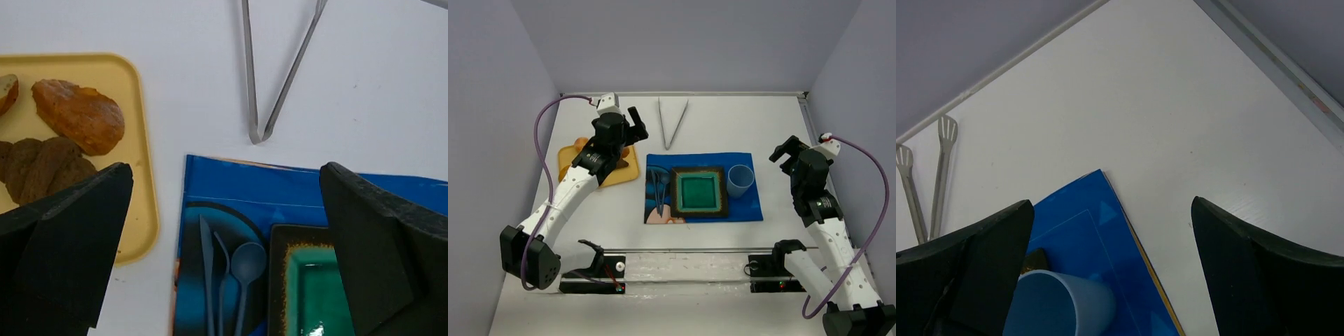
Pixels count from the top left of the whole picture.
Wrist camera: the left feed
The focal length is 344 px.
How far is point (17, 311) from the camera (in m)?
0.075
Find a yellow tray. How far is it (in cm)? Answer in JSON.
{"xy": [128, 86], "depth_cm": 37.9}
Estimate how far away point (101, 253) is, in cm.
11.7
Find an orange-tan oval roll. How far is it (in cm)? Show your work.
Position in the image: (79, 115)
Edge pixels: (37, 82), (118, 141)
Size in the image = √((118 − 37)² + (141 − 82)²) = 100 px
Actual size ≈ 9.9 cm
Distance from the camera = focal length × actual size ÷ size in the image = 344 × 9.9 ÷ 100 = 34.1 cm
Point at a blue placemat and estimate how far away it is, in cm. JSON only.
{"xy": [246, 187], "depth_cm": 39.0}
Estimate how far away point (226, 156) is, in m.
0.400
